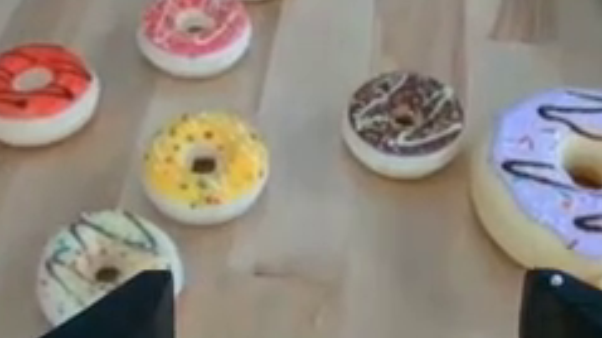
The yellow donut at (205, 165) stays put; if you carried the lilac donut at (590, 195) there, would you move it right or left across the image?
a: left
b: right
a: left
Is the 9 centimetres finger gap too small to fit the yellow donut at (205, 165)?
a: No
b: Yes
a: No
